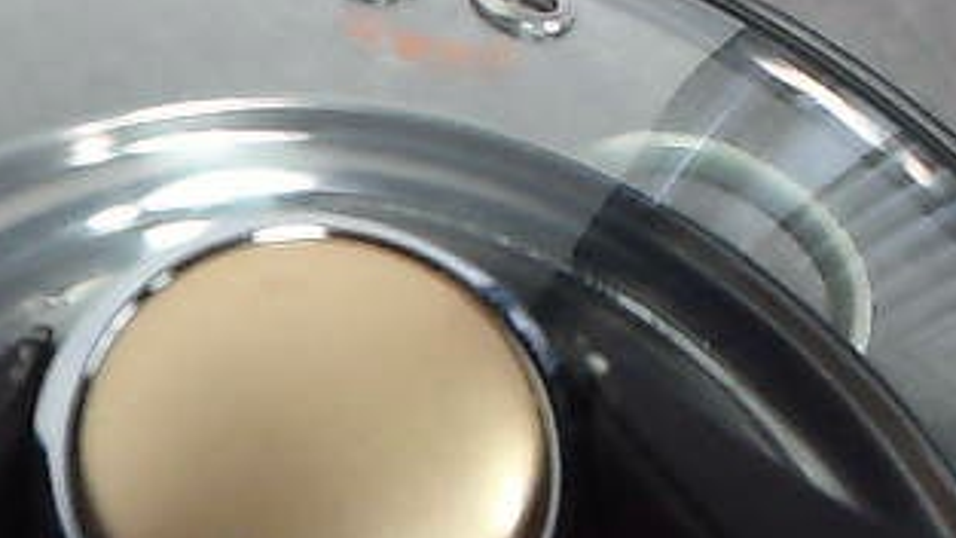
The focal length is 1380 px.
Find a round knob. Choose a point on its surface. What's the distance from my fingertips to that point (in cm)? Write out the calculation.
Where the fingertips would meet: pixel (305, 367), depth ~ 13.3 cm
Round knob: pixel (316, 444), depth ~ 10.6 cm
Ahead = object depth - fingertip depth = 10.6 - 13.3 = -2.7 cm
Right of the fingertips ~ 0.1 cm
Down from the fingertips ~ 0.1 cm
Distance = sqrt(ahead**2 + right**2 + down**2) = sqrt((-2.7)**2 + 0.1**2 + 0.1**2) = 2.7 cm
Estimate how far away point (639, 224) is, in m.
0.180
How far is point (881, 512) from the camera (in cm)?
15.6
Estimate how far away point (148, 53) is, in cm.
19.0
